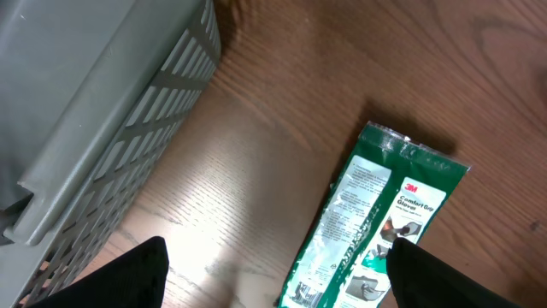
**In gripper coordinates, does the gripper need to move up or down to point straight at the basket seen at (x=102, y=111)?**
It's up.

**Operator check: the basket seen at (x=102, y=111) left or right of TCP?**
Going by the photo, left.

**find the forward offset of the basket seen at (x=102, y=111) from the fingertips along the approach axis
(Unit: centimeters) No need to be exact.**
That'd be 6 cm.

